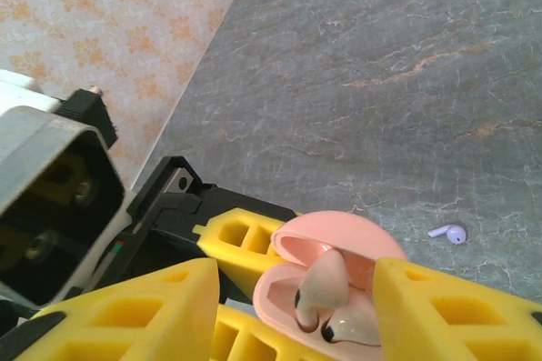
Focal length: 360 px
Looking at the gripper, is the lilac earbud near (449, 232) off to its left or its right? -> Right for the lilac earbud near (449, 232).
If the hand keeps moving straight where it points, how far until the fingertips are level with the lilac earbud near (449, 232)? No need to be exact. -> The lilac earbud near (449, 232): 18cm.
